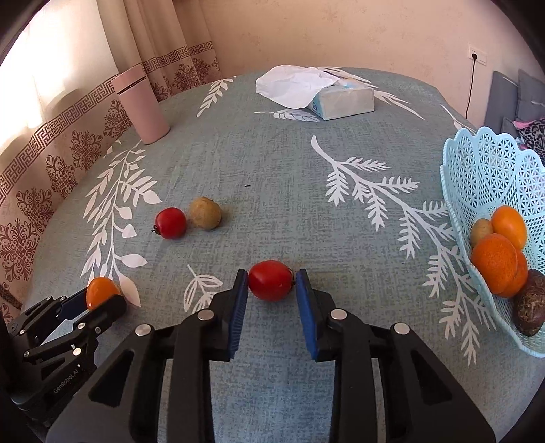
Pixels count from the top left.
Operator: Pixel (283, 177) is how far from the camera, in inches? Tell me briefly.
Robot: Pixel (283, 177) sits 8.0 inches from the camera.
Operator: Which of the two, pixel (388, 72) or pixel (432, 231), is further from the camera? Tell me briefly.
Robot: Seen from the camera, of pixel (388, 72) and pixel (432, 231) the further one is pixel (388, 72).
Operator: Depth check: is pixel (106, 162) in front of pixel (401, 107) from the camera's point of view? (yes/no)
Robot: no
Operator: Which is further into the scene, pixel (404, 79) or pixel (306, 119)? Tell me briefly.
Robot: Of pixel (404, 79) and pixel (306, 119), the more distant from the viewpoint is pixel (404, 79).
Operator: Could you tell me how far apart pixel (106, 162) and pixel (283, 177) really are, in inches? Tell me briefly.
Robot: In the real scene, pixel (106, 162) and pixel (283, 177) are separated by 15.4 inches, point to point.
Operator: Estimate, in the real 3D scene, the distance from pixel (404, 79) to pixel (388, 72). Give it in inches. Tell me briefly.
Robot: distance from pixel (404, 79) to pixel (388, 72) is roughly 1.7 inches
